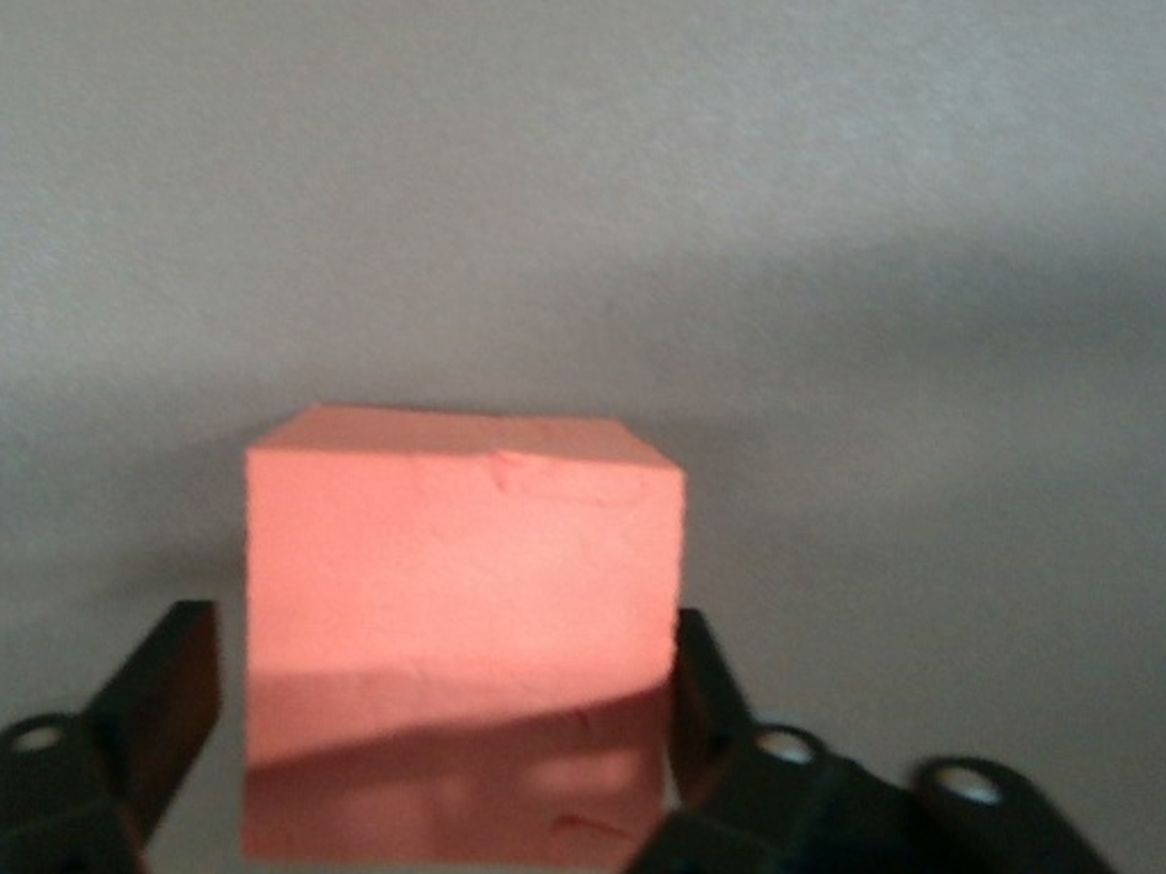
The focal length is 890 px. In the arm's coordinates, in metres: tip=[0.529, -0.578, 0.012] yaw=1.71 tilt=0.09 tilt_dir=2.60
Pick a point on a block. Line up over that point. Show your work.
Block: pixel (465, 577)
Going straight down, the gripper lands at: (438, 669)
Offset right in the image ≈ 0.005 m
Offset up in the image ≈ 0.027 m
Image right, in the arm's axes = (cos(yaw), sin(yaw)) = (cos(1.71), sin(1.71)) = (-0.139, 0.990)
Image up, in the arm's axes = (-sin(yaw), cos(yaw)) = (-0.990, -0.139)
Move = offset right * image right + offset up * image up = 0.005 * (-0.139, 0.990) + 0.027 * (-0.990, -0.139) = (-0.027, 0.001) m
Goal = tip + move = (0.529, -0.578) + (-0.027, 0.001) = (0.502, -0.577) m
Length of the move = sqrt((-0.027)^2 + 0.001^2) = 0.027 m
Lined up to begin with (within 0.02 m)? 0.027 >= 0.02, so no
